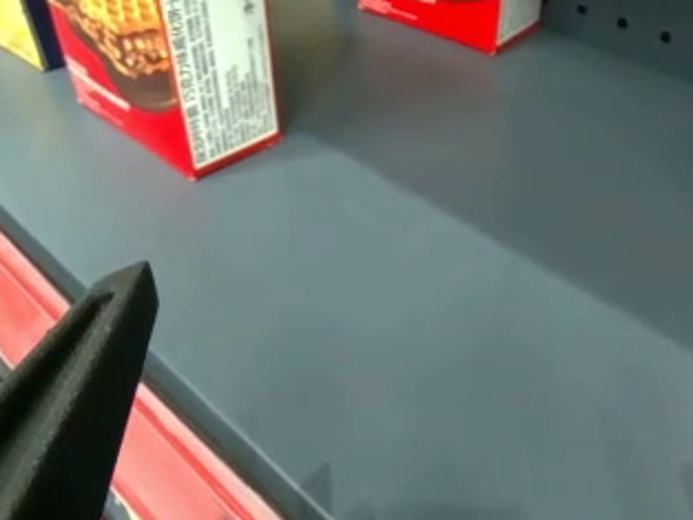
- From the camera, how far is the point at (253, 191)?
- 31.2 centimetres
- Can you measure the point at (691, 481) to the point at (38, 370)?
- 16.9 centimetres
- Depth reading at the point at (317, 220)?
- 29.3 centimetres
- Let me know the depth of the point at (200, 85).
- 30.6 centimetres
